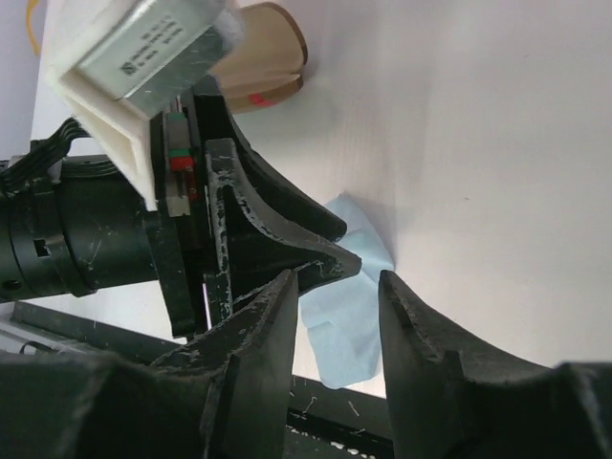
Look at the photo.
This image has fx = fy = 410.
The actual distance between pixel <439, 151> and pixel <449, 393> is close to 9.6 inches.
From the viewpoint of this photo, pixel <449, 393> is 1.9 inches away.
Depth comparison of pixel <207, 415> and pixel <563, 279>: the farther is pixel <563, 279>.
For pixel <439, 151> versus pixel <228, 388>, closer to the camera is pixel <228, 388>.
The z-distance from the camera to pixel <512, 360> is 2.8 inches.
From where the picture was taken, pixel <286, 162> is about 14.0 inches away.
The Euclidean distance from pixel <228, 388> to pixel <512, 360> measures 2.0 inches.
